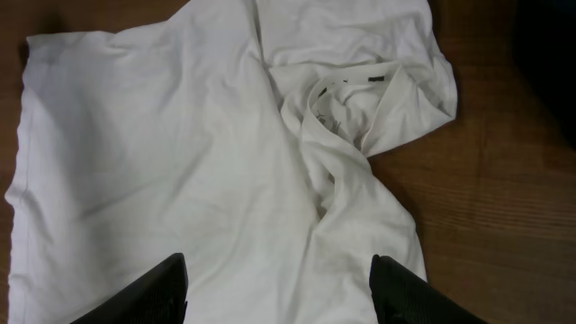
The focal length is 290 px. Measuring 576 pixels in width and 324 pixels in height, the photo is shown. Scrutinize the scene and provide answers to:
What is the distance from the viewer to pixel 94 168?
39.0 centimetres

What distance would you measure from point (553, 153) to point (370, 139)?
5.78 inches

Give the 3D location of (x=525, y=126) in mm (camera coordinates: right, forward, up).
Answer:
(205, 246, 30)

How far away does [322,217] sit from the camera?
0.28 meters

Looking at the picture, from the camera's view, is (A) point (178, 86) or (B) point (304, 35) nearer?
(B) point (304, 35)

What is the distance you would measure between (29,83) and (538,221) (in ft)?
2.18

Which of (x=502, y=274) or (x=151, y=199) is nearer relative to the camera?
(x=502, y=274)

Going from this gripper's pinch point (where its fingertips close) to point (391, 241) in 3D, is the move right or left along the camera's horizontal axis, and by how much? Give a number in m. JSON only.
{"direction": "right", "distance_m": 0.092}

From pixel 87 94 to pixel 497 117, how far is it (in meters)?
0.49

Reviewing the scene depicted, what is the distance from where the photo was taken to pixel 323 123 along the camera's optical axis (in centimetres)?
30.0

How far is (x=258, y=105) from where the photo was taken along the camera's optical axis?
325mm

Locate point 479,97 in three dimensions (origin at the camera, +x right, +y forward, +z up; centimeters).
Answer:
(17.4, 25.9, 5.7)

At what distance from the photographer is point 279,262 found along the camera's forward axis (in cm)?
29.3

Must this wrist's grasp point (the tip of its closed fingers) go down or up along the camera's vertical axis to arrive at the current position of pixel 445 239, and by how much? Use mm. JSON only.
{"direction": "down", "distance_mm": 35}

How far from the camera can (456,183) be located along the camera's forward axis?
25.8 centimetres

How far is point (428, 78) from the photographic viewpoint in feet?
0.89

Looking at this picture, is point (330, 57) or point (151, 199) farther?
point (151, 199)

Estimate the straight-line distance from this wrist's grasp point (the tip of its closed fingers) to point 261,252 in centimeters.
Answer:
21.8

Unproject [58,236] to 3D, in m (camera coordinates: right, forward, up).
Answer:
(-0.314, 0.399, -0.104)

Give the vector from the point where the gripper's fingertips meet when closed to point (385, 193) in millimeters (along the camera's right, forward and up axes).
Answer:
(87, 156, 7)

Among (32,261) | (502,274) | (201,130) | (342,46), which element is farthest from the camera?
(32,261)

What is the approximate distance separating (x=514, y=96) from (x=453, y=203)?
107 mm

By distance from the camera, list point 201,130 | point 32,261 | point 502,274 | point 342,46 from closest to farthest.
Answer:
point 502,274 → point 342,46 → point 201,130 → point 32,261

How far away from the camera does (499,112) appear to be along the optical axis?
25.3 centimetres

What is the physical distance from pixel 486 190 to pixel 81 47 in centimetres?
53.7

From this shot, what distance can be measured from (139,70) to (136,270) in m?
0.26

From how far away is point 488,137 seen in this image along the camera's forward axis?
25.4 cm
